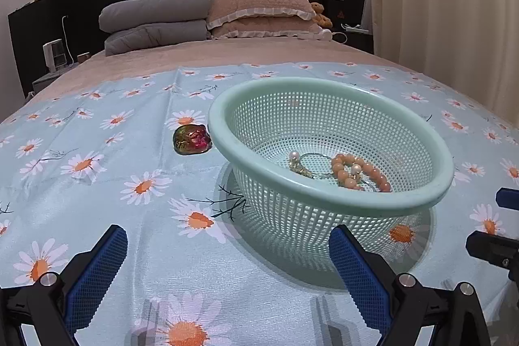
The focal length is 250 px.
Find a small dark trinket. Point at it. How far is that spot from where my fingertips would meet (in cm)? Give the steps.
Where the fingertips would meet: at (226, 222), depth: about 13.1 cm
Small dark trinket: at (192, 139), depth: about 28.4 cm
Forward = object depth - fingertip depth = 28.4 - 13.1 = 15.3 cm
Right of the fingertips: about -3.9 cm
Down from the fingertips: about -5.5 cm
Total distance = sqrt(forward^2 + right^2 + down^2) = sqrt(15.3^2 + (-3.9)^2 + (-5.5)^2) = 16.7 cm
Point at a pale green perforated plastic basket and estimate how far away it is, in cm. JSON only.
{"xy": [262, 120], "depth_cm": 26.2}
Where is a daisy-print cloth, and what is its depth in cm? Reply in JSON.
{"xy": [203, 301], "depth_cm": 14.0}
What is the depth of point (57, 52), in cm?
132.4
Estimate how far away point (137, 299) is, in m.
0.139
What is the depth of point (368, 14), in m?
1.505
